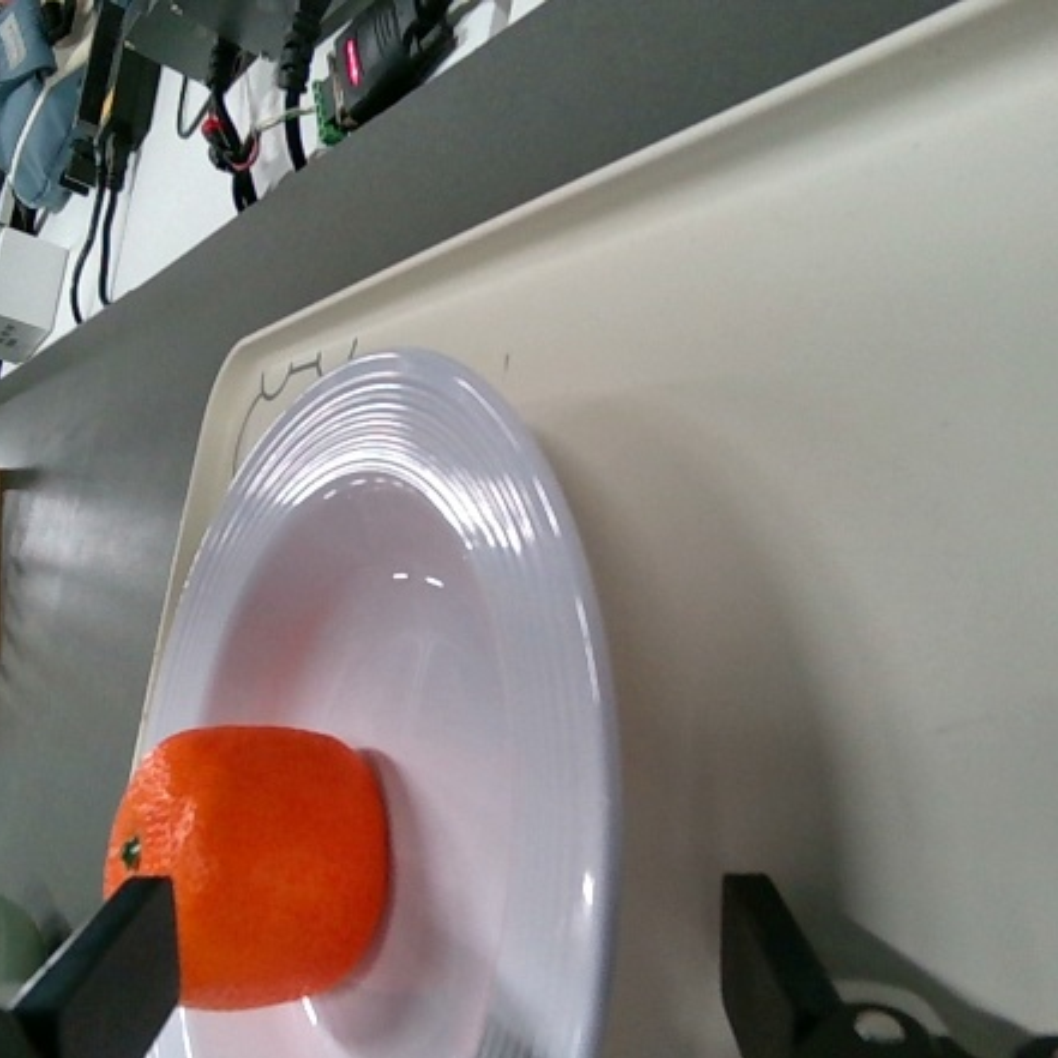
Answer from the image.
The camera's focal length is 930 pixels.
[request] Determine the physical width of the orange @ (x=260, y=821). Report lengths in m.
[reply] 0.068 m
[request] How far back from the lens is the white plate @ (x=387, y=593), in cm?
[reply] 25.0 cm
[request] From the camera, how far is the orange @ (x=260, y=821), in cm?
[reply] 21.1 cm
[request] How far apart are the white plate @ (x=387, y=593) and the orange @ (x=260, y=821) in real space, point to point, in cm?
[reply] 6.9 cm
